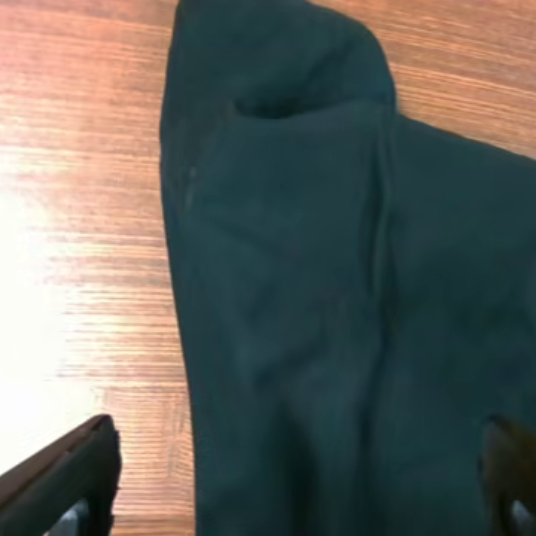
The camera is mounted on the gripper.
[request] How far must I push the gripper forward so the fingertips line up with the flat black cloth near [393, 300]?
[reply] 14.7 cm
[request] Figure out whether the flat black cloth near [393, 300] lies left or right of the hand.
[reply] right
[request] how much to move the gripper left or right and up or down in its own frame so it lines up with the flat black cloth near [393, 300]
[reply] right: 4.6 cm, down: 5.2 cm
